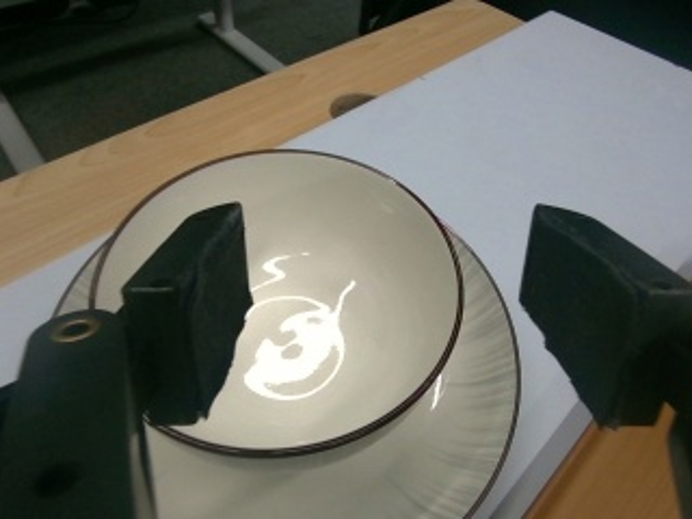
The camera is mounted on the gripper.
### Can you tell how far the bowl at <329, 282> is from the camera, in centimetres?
Maybe 21.4 centimetres.

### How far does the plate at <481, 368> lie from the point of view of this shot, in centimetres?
18.9 centimetres.

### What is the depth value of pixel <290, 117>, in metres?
Depth: 0.354 metres.

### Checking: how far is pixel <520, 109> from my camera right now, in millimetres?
The camera is 346 millimetres from pixel <520, 109>.

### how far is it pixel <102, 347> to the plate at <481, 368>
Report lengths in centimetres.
It's about 15.2 centimetres.

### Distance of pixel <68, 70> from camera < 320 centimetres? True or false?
true

